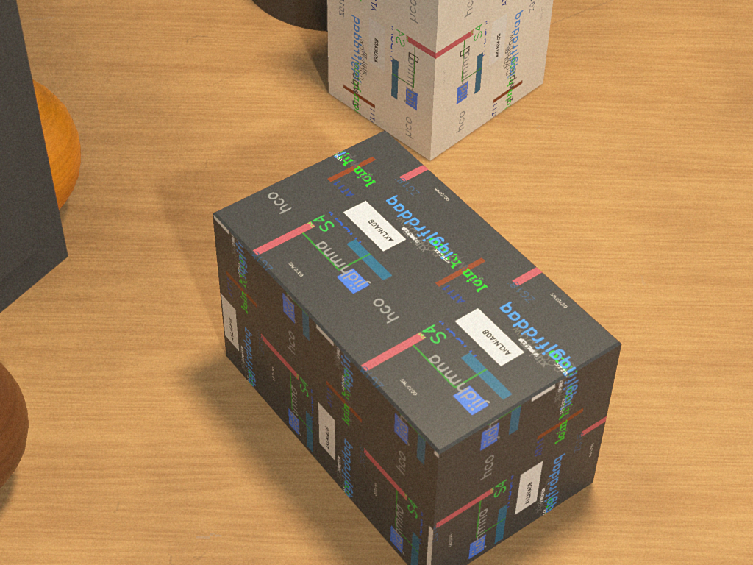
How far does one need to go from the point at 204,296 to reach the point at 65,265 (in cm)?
5.6

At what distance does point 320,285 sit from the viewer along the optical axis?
0.46 metres

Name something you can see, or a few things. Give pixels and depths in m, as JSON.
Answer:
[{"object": "box", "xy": [413, 351], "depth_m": 0.438}]

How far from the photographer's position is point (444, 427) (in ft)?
1.38

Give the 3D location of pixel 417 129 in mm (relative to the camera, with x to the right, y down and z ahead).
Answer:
(17, -62, 598)

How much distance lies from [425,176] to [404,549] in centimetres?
12.2

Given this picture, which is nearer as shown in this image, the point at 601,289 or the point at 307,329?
the point at 307,329

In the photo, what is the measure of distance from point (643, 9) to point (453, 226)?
9.75 inches

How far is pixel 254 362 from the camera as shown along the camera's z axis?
0.51 metres

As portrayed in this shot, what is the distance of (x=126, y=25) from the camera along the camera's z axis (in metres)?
0.66

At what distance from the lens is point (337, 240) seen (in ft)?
1.54

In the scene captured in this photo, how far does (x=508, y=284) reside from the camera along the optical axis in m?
0.46

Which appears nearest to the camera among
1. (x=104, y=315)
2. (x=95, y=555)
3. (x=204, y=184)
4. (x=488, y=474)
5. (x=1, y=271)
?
(x=1, y=271)

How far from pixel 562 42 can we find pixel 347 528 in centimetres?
27.3

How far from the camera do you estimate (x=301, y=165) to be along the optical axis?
60.1 cm

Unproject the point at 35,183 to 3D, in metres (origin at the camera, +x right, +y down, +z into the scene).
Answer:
(-0.088, -0.025, 0.379)

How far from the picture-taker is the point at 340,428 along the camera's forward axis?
0.47 metres

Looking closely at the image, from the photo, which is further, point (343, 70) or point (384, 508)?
point (343, 70)
